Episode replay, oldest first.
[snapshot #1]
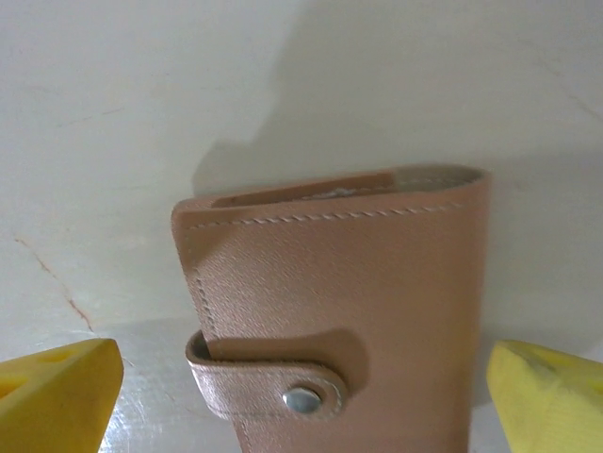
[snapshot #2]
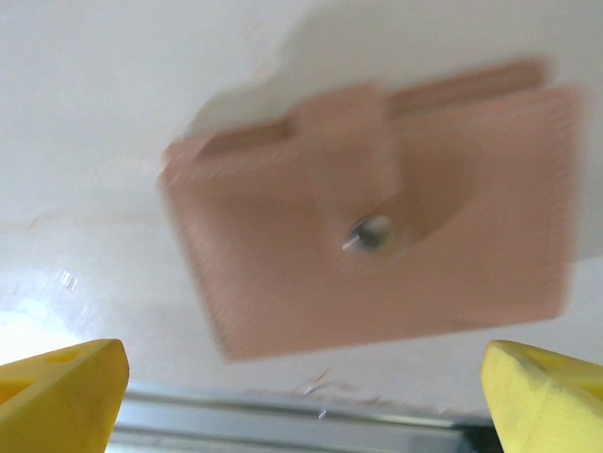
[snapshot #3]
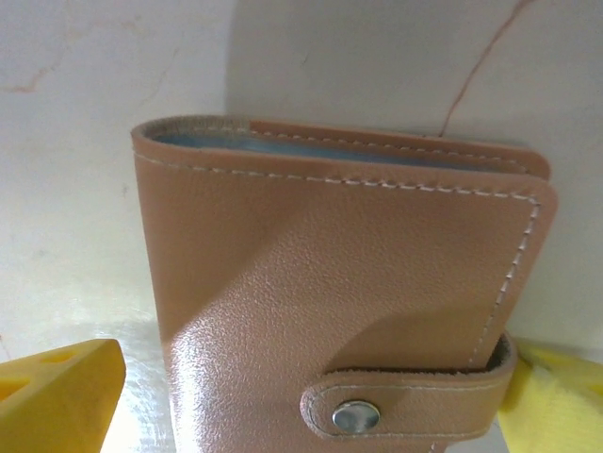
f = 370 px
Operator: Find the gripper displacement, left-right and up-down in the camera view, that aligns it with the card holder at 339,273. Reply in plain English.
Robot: 0.6 centimeters to the right and 3.6 centimeters up in the gripper frame.
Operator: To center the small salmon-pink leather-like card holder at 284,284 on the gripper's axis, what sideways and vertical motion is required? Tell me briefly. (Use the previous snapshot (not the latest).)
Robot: Jog 0.6 centimeters to the left and 0.9 centimeters up.
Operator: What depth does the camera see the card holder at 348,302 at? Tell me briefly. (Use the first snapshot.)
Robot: Looks like 8.5 centimeters.
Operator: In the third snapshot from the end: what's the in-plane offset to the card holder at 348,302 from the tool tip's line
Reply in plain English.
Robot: 1.0 centimeters to the right and 1.8 centimeters up to line up with the card holder at 348,302.
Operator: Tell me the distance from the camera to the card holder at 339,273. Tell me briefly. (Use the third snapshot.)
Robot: That's 6.5 centimeters.
